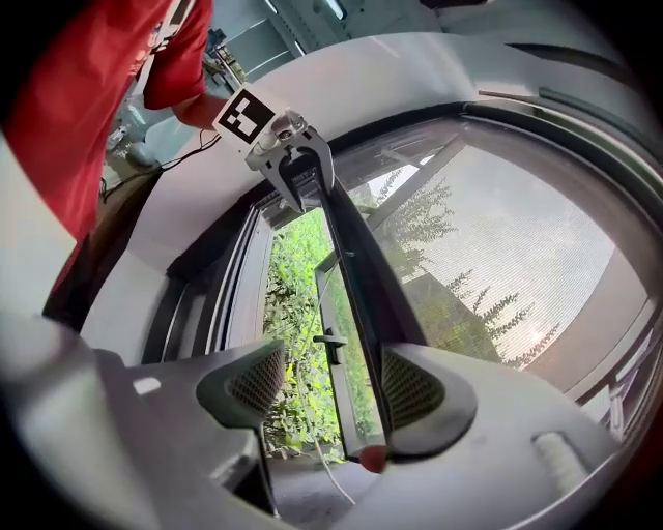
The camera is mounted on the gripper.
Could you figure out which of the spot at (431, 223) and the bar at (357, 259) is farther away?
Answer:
spot at (431, 223)
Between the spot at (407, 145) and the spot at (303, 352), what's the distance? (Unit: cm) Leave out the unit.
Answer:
76.2
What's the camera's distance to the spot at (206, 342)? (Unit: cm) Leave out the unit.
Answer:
17.0
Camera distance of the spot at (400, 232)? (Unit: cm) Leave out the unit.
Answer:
46.7
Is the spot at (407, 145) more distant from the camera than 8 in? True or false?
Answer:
true
